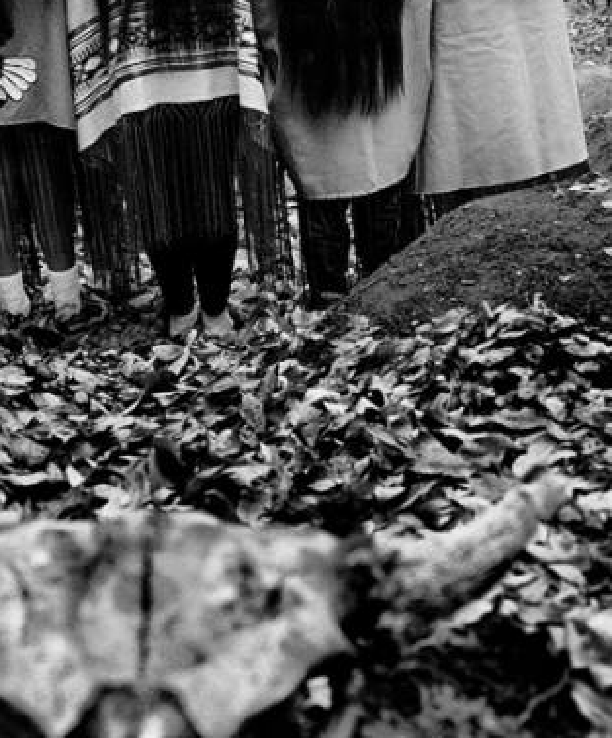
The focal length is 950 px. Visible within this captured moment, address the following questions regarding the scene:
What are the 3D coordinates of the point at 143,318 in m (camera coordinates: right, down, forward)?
(-0.80, -0.26, 4.68)

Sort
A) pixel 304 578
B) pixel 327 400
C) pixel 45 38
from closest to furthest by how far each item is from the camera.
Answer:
1. pixel 304 578
2. pixel 327 400
3. pixel 45 38

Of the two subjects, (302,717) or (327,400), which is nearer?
(302,717)

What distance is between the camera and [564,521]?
2410 millimetres

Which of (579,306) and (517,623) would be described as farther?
(579,306)

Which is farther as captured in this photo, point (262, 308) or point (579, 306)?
point (262, 308)

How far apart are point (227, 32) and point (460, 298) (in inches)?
59.1

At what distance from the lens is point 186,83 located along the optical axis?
13.0 ft

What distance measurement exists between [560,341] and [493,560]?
202 centimetres

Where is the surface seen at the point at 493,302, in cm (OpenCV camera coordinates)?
(70, -25, 359)

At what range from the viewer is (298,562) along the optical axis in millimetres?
1356

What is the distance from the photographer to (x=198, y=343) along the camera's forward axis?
414 centimetres

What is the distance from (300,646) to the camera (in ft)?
4.21

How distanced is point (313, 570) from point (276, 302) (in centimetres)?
378

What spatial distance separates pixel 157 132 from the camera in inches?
158

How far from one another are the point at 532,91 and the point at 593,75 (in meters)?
3.27

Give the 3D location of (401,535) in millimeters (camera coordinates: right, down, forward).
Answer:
(229, 397, 2347)

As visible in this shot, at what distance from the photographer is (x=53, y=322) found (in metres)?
4.57

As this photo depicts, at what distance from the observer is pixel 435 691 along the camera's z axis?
5.98 ft

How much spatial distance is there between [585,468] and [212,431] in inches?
45.2

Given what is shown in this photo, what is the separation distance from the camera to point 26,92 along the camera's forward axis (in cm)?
408

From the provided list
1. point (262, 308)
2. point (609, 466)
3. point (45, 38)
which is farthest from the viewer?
point (262, 308)

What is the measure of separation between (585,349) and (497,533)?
1986 millimetres
